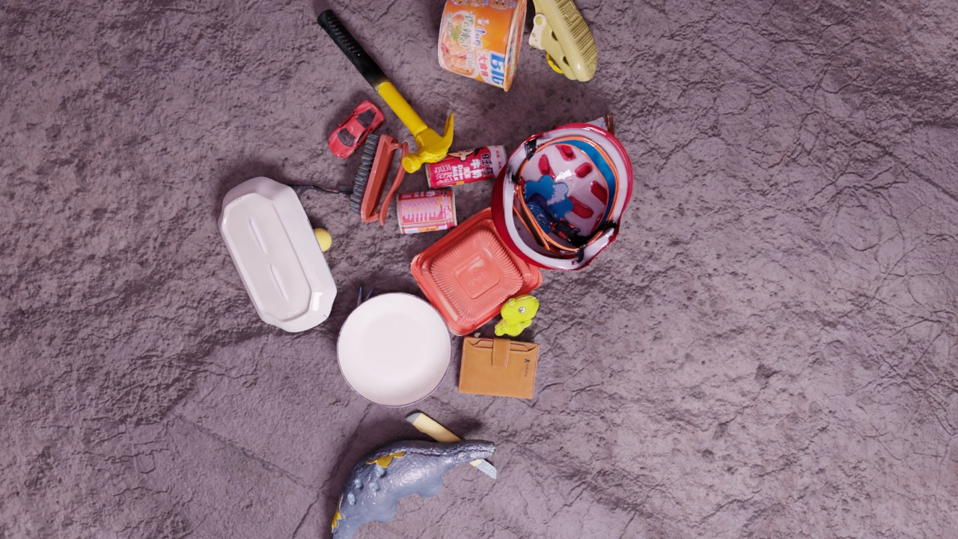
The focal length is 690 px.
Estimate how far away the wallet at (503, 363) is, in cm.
117.5
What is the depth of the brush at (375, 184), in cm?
112.4
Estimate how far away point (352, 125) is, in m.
1.114
